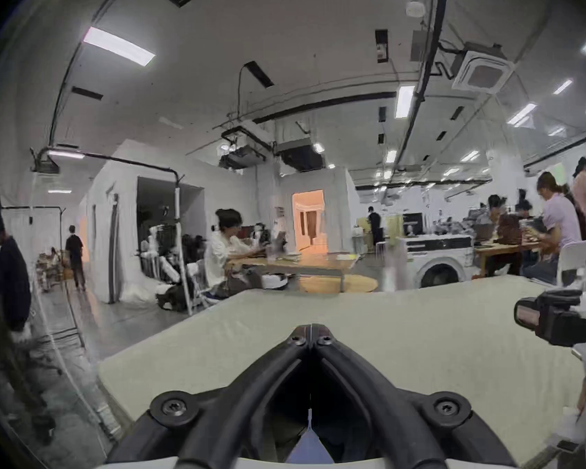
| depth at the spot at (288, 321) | 82 cm |
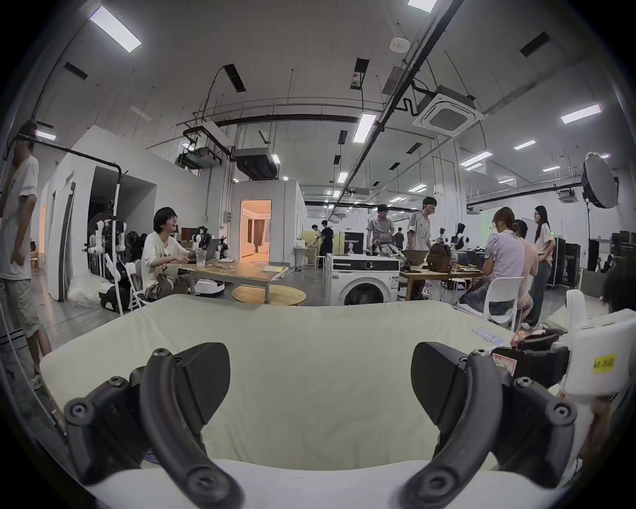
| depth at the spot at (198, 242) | 256 cm |
